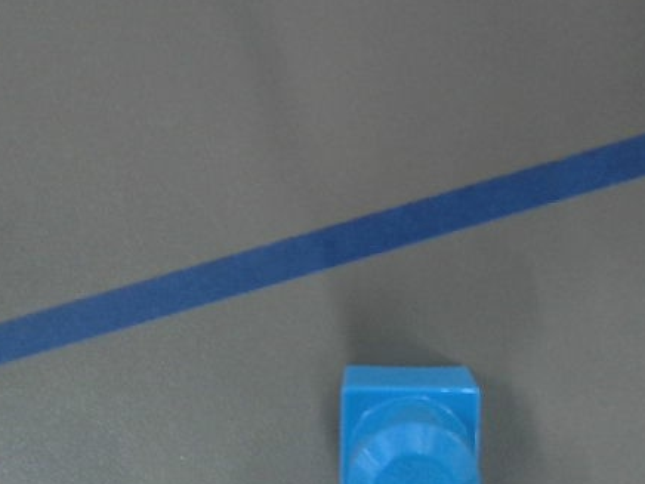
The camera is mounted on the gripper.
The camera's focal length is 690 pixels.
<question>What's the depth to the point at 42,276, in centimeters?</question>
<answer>Estimated at 17.6 cm.</answer>
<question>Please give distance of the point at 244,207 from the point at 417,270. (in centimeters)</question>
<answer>Approximately 4.5 cm.</answer>
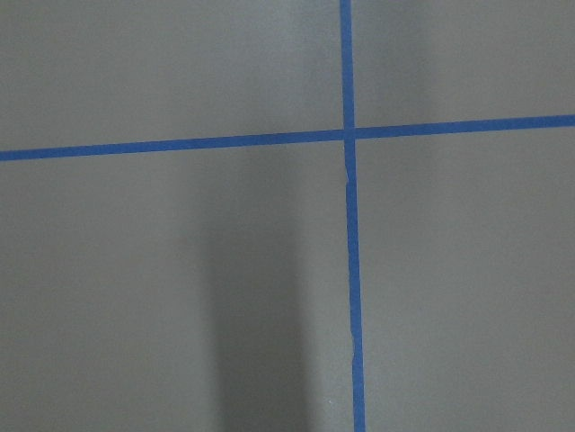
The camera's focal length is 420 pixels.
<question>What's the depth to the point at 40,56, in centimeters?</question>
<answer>Estimated at 42.2 cm.</answer>
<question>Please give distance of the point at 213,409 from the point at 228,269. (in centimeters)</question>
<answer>Approximately 13.3 cm.</answer>
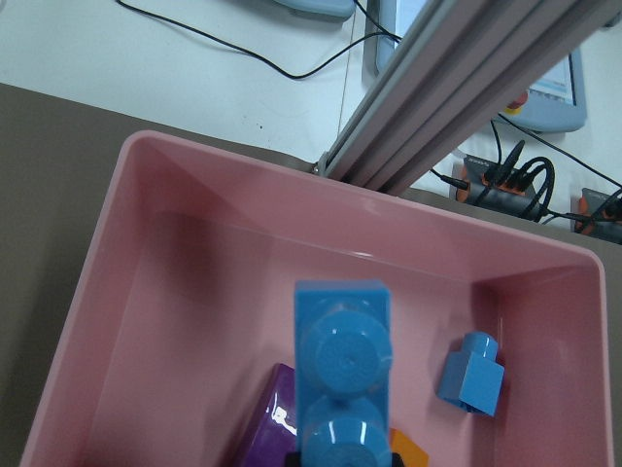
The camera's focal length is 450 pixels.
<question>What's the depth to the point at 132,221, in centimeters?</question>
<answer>Estimated at 28.9 cm.</answer>
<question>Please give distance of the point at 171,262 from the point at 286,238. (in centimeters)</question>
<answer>Approximately 9.0 cm.</answer>
